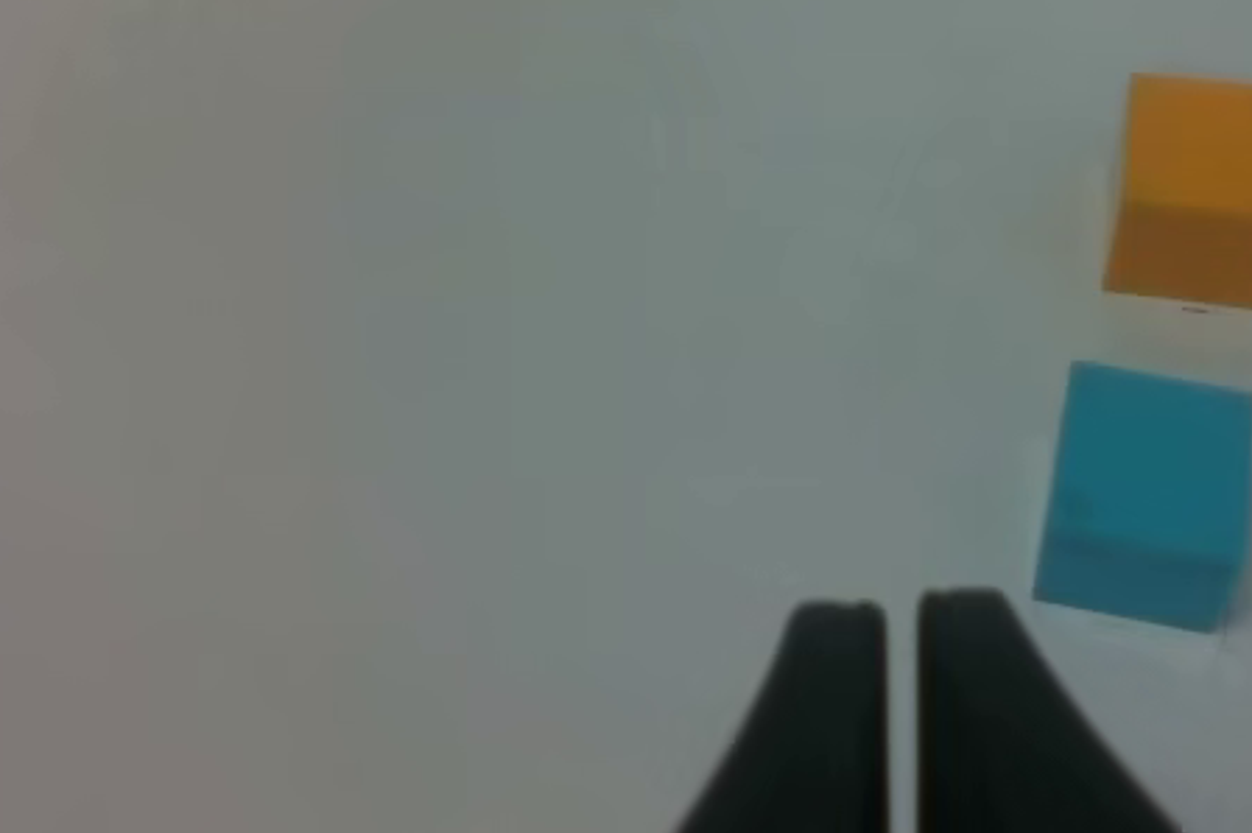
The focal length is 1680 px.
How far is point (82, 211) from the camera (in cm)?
43.9
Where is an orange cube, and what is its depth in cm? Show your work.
Pixel: (1205, 208)
Edges: (1193, 301), (1219, 82)
Size in pixels = sqrt((1219 - 1193)**2 + (301 - 82)**2) = 221 px
Physical size ~ 5.4 cm
Distance = focal length * physical size / size in pixels = 1680 * 5.4 / 221 = 41.0 cm
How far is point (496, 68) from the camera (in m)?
0.47
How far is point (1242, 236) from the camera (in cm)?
39.7
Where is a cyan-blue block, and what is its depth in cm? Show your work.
Pixel: (1149, 510)
Edges: (1131, 615), (1173, 382)
Size in pixels = sqrt((1173 - 1131)**2 + (615 - 382)**2) = 237 px
Physical size ~ 5.2 cm
Distance = focal length * physical size / size in pixels = 1680 * 5.2 / 237 = 36.9 cm
